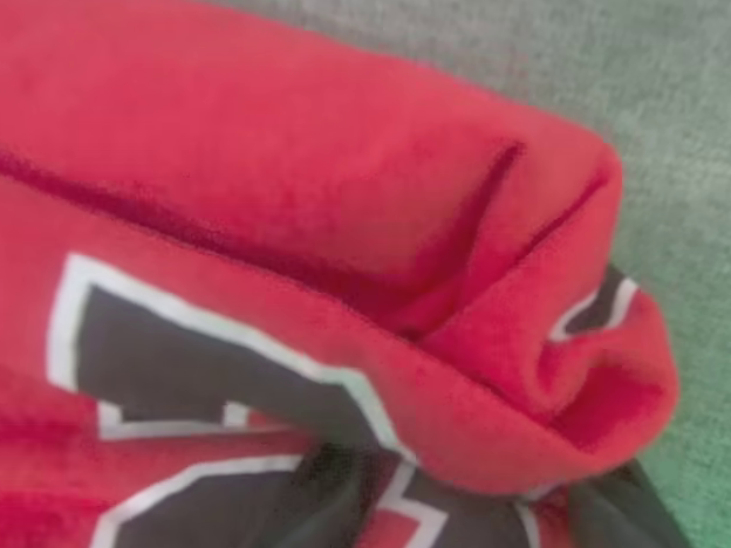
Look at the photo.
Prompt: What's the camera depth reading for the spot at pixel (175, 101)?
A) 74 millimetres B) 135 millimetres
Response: A

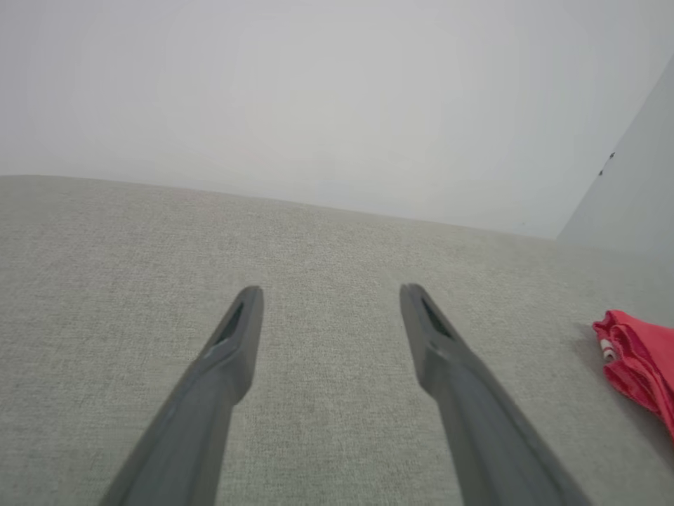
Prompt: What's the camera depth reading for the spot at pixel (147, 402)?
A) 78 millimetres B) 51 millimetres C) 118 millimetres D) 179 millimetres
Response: D

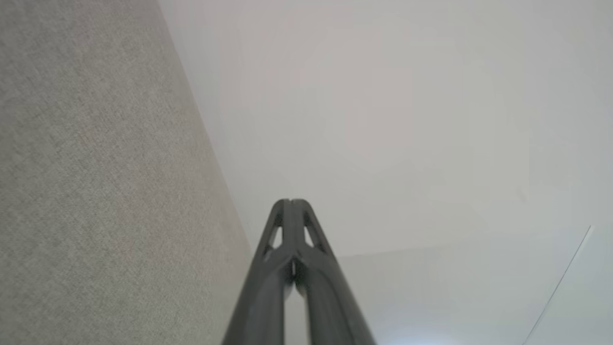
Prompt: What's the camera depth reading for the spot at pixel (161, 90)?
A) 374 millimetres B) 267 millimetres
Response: B

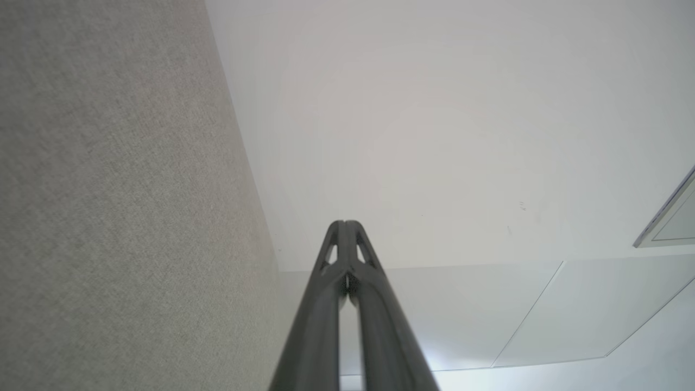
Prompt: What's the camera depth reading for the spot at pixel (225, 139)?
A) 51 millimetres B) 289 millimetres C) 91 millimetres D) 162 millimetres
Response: B

